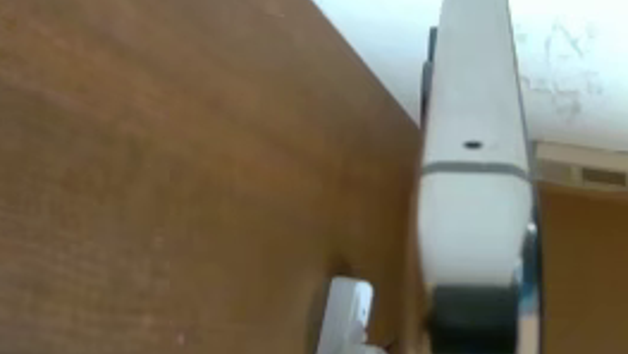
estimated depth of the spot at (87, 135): 15.3 in
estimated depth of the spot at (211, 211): 19.7 in
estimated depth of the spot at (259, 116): 21.2 in
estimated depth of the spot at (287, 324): 24.6 in
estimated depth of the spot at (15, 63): 13.6 in
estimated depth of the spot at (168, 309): 18.5 in
